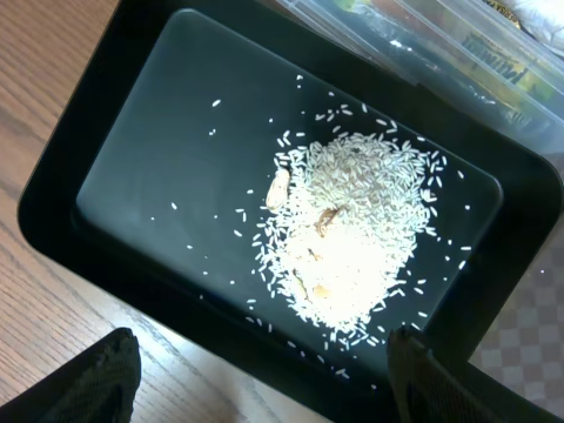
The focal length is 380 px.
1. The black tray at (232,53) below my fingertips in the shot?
no
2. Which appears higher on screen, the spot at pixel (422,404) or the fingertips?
the fingertips
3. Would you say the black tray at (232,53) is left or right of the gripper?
left
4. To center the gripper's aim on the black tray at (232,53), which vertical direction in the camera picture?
up
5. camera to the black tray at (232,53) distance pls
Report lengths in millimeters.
248
